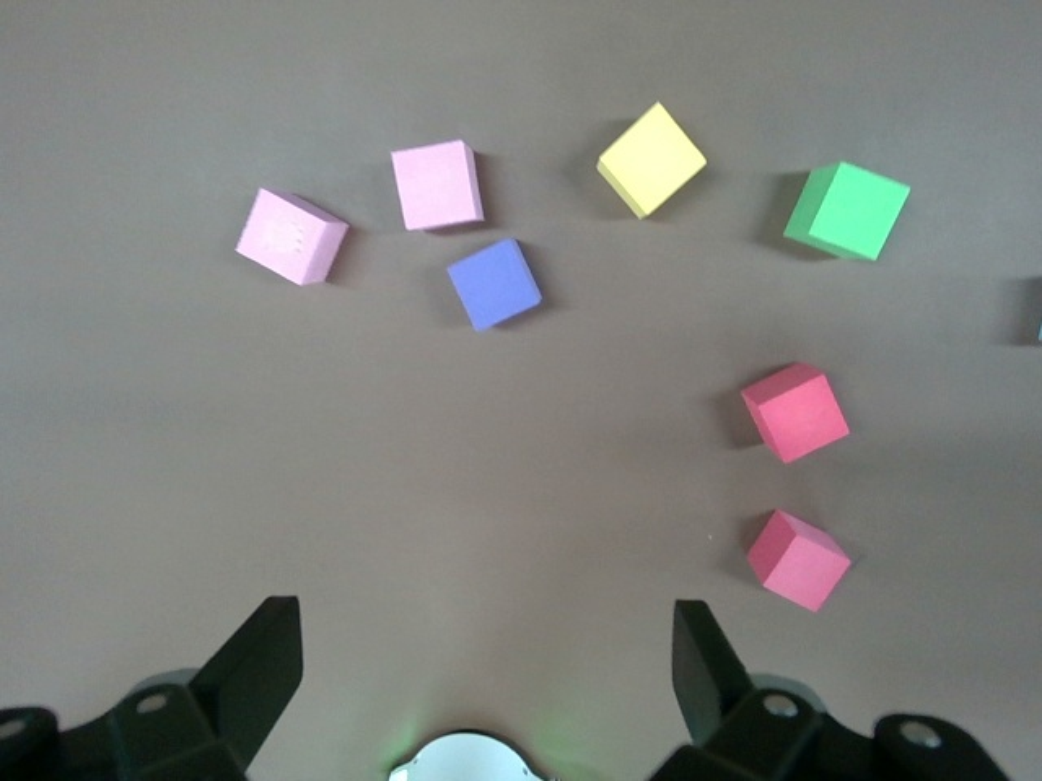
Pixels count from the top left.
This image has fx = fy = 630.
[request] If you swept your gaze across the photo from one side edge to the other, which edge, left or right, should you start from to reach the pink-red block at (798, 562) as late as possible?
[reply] Left.
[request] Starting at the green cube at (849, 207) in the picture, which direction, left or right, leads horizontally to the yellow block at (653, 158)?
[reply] Left.
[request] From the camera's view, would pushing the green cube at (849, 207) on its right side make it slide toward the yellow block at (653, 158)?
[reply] Yes.
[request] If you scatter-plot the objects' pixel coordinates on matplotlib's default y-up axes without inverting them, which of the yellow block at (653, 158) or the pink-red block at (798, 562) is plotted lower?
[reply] The yellow block.
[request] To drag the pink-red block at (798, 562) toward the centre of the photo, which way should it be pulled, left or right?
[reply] Left.
